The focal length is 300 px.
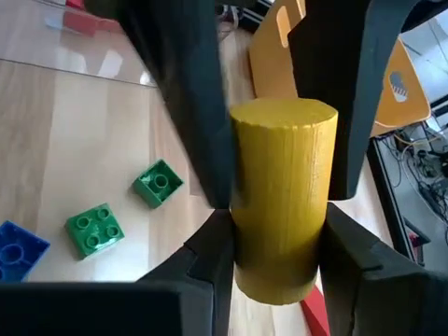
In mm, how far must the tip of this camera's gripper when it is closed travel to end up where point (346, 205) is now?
390

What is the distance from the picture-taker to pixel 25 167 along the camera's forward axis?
245 millimetres

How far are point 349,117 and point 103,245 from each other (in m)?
0.21

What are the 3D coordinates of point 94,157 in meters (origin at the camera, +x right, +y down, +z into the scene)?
(-0.117, -0.010, 0.278)

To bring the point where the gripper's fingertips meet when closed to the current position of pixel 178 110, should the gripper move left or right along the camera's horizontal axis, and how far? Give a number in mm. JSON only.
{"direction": "left", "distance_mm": 25}

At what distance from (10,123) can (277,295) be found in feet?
0.85

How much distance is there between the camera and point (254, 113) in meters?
0.08

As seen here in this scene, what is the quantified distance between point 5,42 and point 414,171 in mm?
3170

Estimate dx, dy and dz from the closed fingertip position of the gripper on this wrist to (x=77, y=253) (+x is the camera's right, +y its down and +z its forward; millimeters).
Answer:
(-129, 48, 131)

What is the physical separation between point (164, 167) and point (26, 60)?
157mm

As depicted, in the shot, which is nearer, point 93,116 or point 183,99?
point 183,99

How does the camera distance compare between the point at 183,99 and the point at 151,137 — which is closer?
the point at 183,99

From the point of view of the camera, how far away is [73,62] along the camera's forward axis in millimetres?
303

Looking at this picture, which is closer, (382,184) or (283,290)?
(283,290)

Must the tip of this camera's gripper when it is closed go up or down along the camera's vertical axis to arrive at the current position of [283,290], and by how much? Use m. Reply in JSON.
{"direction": "down", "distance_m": 0.019}

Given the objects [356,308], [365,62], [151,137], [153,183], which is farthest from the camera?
[151,137]

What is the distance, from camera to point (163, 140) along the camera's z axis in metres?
0.33

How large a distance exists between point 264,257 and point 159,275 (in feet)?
0.12

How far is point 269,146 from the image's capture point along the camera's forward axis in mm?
73

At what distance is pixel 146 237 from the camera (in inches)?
10.82

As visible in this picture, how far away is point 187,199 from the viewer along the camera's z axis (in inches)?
12.28

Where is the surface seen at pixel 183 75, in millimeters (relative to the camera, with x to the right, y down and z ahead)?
(-9, -21, 70)

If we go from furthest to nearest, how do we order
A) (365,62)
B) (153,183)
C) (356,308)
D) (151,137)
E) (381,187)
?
(381,187)
(151,137)
(153,183)
(365,62)
(356,308)

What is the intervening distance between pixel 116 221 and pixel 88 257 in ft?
0.12

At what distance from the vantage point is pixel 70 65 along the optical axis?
300 millimetres

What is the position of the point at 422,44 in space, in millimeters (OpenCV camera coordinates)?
(2906, -1813, 4328)

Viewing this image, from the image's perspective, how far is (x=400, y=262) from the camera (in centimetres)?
6.4
